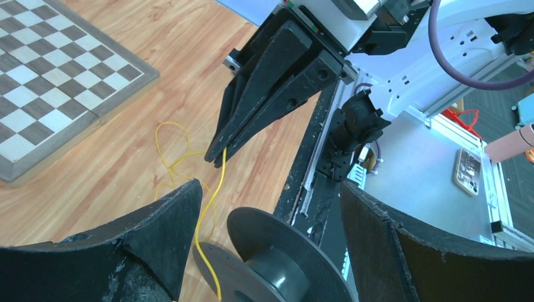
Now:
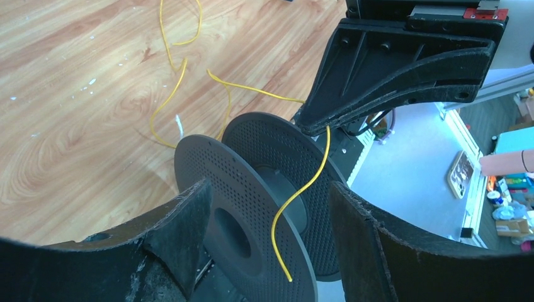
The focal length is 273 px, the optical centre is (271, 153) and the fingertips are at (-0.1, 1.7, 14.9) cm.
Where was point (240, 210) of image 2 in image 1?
[247, 291]
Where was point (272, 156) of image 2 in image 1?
[266, 236]
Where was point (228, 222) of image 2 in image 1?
[242, 298]
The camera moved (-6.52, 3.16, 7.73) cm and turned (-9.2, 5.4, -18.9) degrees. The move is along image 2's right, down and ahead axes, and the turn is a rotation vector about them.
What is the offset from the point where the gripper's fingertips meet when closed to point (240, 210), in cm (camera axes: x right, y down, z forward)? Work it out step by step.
In image 1: (247, 291)
Lens distortion: small
With the camera's turn undone = (247, 291) rotated by (9.2, -5.4, 18.9) degrees = (189, 224)
Parallax in x = 189 - 240 = -51 px
Pixels from centre = 189 - 271 = -82 px
Depth = (focal length * move right - pixels from centre * move ahead) / parallax = (273 * (-6.52) - (-82) * 7.73) / (-51) = (-1779.96 - (-633.86)) / (-51) = -1146.1 / (-51) = 22.5 cm
Right of the camera = (x - centre x) * depth / focal length = (240 - 271) * 22.5 / 273 = -2.6 cm
Down from the camera = (y - centre y) * depth / focal length = (210 - 153) * 22.5 / 273 = 4.7 cm
From the fingertips = (right, down, depth) - fingertips = (-2.6, 4.7, 22.5) - (-0.1, 1.7, 14.9) = (-2.5, 3.0, 7.6) cm
Between the fingers? no
